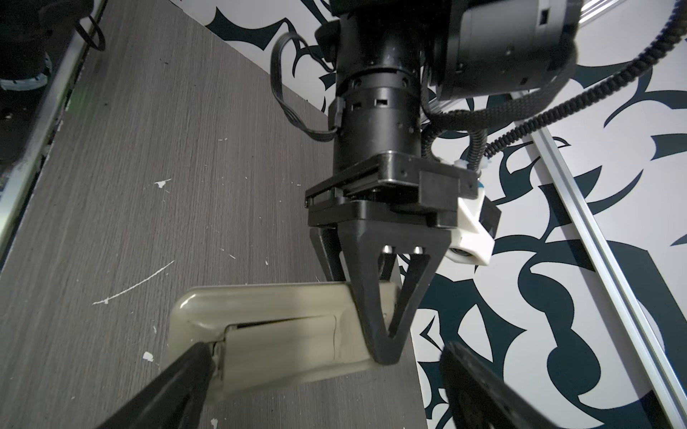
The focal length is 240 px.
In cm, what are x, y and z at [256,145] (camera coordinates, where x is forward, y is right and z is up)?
(45.4, -13.5, 12.7)

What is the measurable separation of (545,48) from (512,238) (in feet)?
1.856

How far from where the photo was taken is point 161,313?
0.899 ft

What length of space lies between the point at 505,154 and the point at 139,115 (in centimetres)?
76.5

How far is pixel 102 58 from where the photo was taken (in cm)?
31.2

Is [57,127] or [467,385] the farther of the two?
[57,127]

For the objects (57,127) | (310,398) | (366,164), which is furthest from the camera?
(310,398)

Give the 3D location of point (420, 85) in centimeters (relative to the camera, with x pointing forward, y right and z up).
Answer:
(15.0, 5.8, 7.7)

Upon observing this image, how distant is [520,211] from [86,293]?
77.5cm

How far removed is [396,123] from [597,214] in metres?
0.604

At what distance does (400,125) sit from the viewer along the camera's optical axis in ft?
0.455

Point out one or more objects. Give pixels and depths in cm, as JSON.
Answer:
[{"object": "cover", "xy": [283, 341], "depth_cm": 11.8}, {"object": "remote control", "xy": [267, 302], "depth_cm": 11.9}]

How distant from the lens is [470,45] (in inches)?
5.20

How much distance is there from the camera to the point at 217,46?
1.504 ft

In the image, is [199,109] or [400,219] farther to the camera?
[199,109]

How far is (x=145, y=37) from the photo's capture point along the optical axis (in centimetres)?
36.2

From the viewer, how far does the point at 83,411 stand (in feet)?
0.696

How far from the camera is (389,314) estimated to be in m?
0.145
